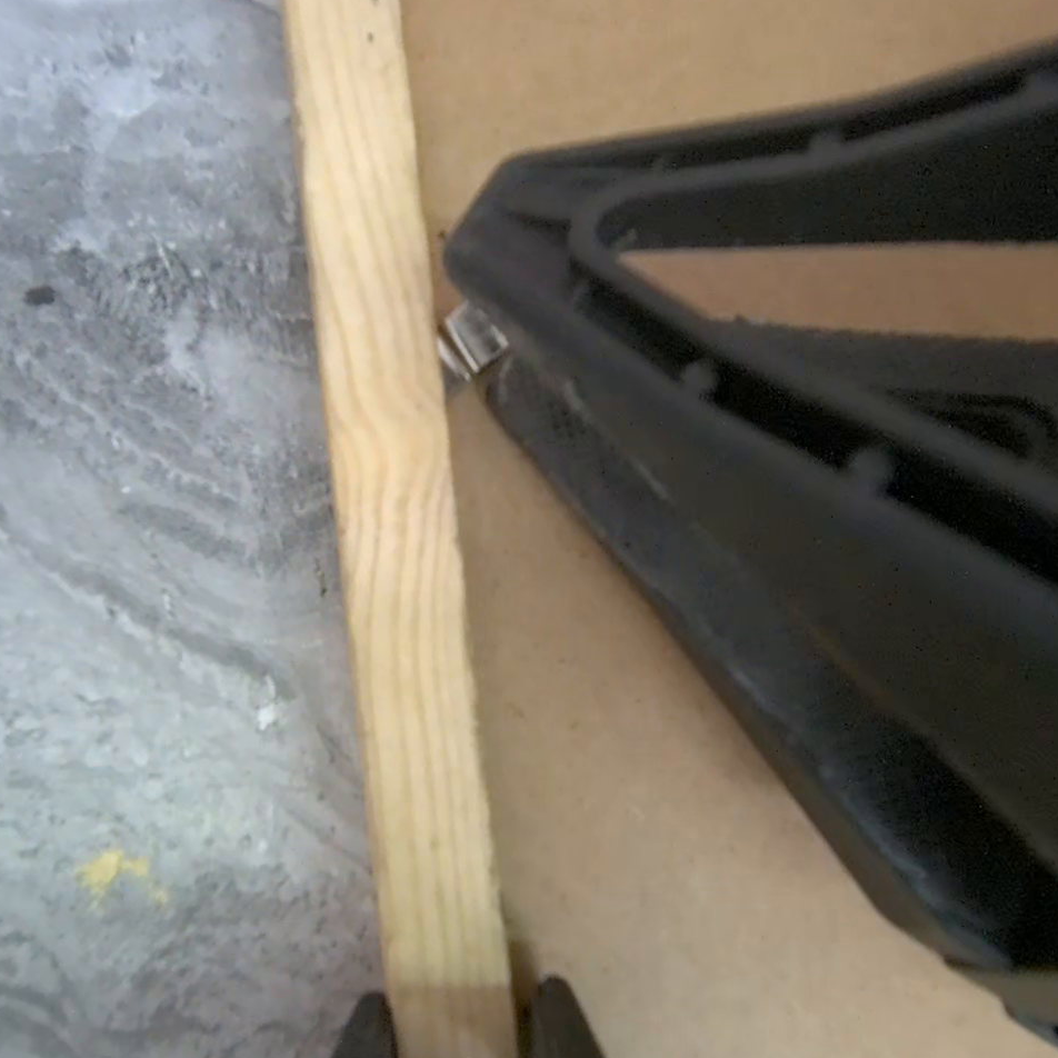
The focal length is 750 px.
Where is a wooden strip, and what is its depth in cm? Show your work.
Position in the image: (369, 258)
Endpoints: (344, 585), (461, 572)
Apparent size = √((461 − 344)² + (585 − 572)²) = 118 px
Real size ≈ 1.5 cm
Depth = focal length × real size ÷ apparent size = 750 × 1.5 ÷ 118 = 9.5 cm
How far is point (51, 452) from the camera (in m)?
0.102
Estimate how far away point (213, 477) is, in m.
0.105
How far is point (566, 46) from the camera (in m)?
0.110
